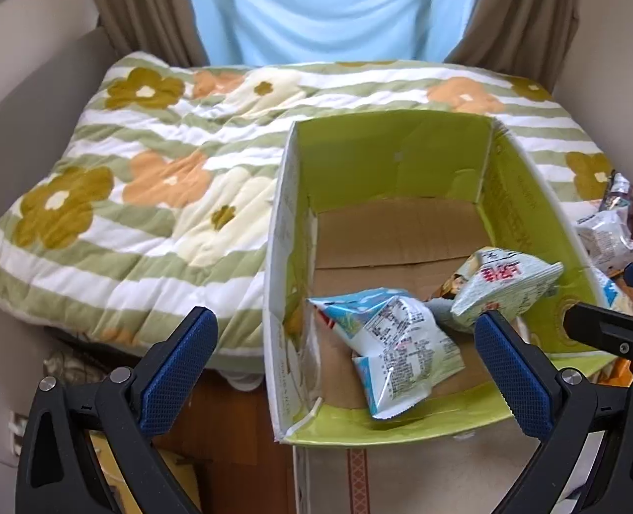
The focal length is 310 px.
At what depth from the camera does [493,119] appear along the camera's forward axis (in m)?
0.290

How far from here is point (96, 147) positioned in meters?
0.673

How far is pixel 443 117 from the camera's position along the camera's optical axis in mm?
304

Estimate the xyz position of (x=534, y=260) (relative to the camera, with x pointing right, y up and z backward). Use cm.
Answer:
(18.6, -0.8, -21.5)

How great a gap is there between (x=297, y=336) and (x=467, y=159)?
0.288m

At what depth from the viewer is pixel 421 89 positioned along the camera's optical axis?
886mm

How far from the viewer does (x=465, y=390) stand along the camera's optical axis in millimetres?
233

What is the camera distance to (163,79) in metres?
0.892

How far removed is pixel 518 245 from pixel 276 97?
868 millimetres

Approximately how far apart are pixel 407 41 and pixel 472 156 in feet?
3.677

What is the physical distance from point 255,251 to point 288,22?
3.414ft

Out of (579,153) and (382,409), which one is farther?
(579,153)

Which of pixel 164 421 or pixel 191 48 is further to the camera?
pixel 191 48

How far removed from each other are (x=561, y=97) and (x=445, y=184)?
1277 mm

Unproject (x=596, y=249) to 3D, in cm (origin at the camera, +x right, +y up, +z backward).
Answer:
(35.7, -0.2, -27.2)

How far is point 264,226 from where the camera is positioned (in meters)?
0.609

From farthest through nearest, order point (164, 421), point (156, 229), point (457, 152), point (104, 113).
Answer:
point (104, 113)
point (156, 229)
point (457, 152)
point (164, 421)

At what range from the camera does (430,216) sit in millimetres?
361

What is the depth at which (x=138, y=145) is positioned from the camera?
722mm

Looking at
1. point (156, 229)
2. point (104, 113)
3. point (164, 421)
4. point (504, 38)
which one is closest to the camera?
point (164, 421)

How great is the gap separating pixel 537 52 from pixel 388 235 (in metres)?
1.380

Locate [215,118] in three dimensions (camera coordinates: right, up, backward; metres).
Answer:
(-0.332, 0.431, -0.869)

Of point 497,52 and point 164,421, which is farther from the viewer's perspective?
point 497,52
